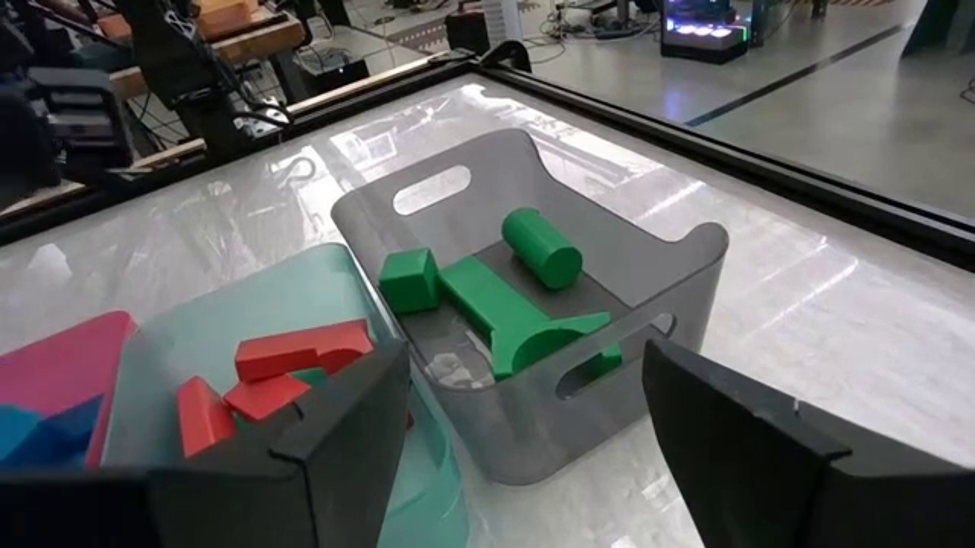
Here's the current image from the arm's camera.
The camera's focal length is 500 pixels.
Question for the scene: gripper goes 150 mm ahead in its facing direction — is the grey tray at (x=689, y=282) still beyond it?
No

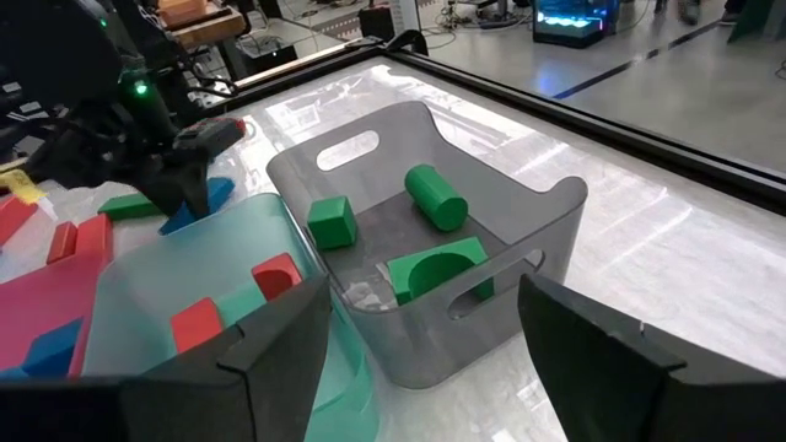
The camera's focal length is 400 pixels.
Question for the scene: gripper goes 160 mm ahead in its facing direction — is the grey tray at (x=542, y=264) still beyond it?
No

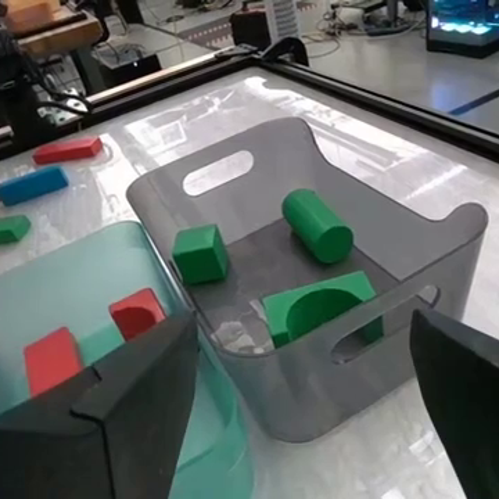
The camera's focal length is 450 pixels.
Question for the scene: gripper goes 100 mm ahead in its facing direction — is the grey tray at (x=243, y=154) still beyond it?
Yes

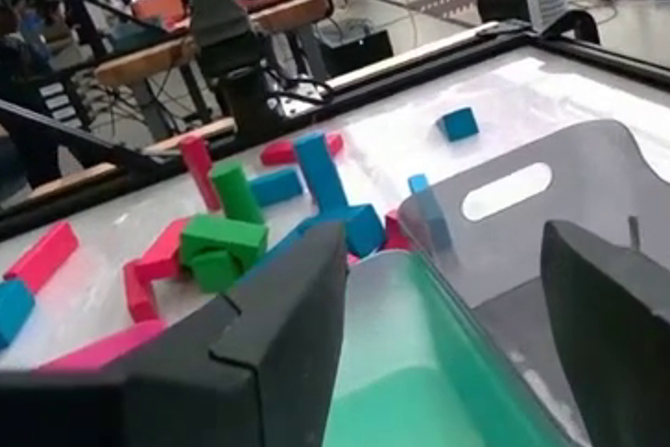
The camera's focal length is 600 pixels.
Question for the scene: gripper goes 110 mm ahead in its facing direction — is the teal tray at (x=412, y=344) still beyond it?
Yes

